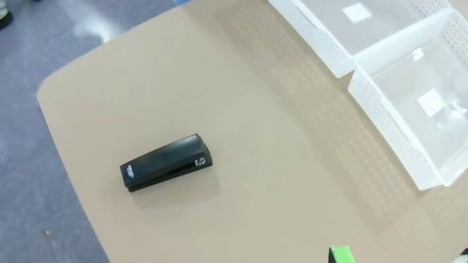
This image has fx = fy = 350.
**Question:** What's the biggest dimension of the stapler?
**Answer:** 4.5 inches

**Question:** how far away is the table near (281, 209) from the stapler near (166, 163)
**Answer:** 6.4 inches

